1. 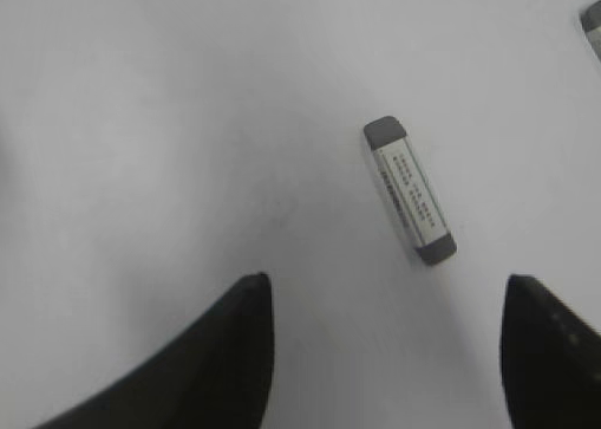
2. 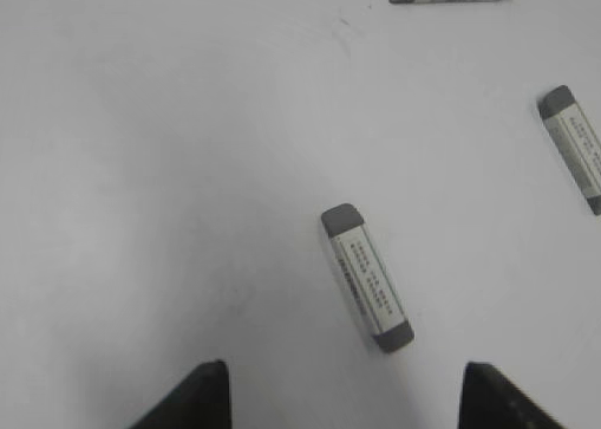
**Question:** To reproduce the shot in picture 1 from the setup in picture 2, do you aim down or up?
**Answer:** down

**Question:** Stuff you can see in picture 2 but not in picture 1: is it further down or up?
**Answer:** up

